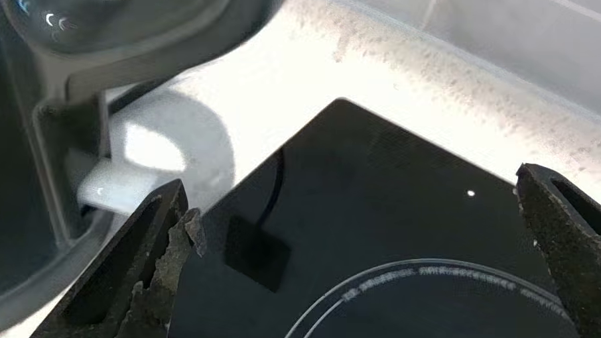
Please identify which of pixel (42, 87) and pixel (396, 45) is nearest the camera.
Of pixel (42, 87) and pixel (396, 45), the lower depth value goes to pixel (42, 87).

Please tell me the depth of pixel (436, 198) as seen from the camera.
By my estimate, pixel (436, 198) is 245 mm from the camera.

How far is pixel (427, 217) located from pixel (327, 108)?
The 3D distance between pixel (427, 217) and pixel (327, 108) comes to 105 mm.

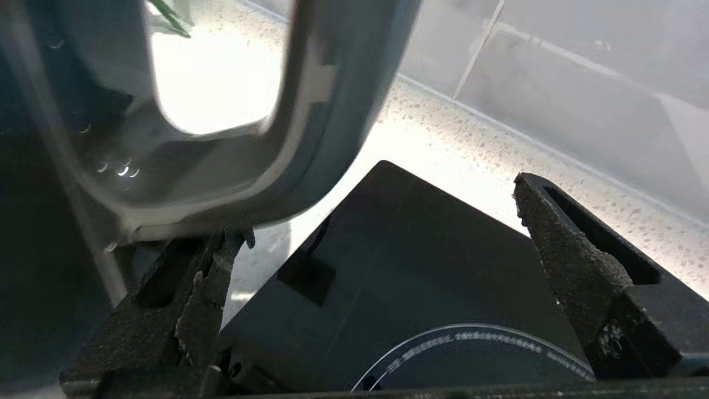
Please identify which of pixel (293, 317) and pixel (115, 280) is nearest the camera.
Of pixel (293, 317) and pixel (115, 280), the lower depth value goes to pixel (115, 280).

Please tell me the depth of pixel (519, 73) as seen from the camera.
By my estimate, pixel (519, 73) is 294 mm from the camera.

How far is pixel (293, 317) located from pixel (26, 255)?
The 3D distance between pixel (293, 317) and pixel (26, 255) comes to 116 mm.

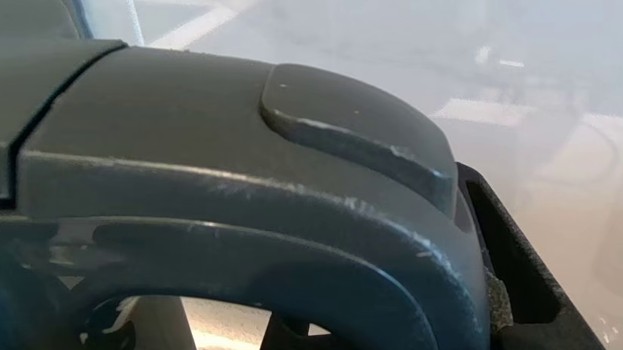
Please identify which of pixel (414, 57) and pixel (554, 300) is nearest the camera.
Of pixel (414, 57) and pixel (554, 300), the lower depth value goes to pixel (554, 300).

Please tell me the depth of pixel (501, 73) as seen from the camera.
By my estimate, pixel (501, 73) is 241 mm from the camera.

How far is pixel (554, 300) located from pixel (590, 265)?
The 3D distance between pixel (554, 300) and pixel (590, 265) comes to 237 mm.

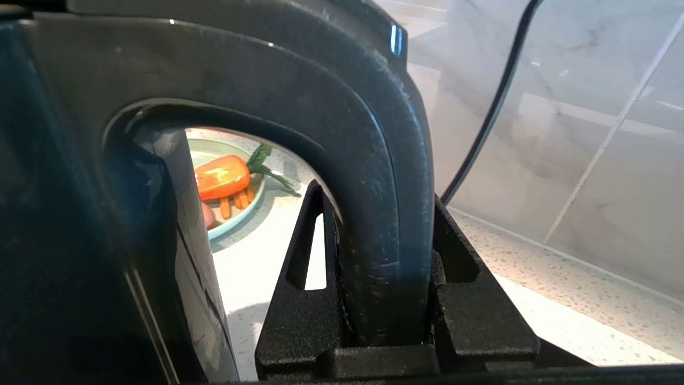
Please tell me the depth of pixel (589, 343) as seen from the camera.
By my estimate, pixel (589, 343) is 310 mm from the camera.

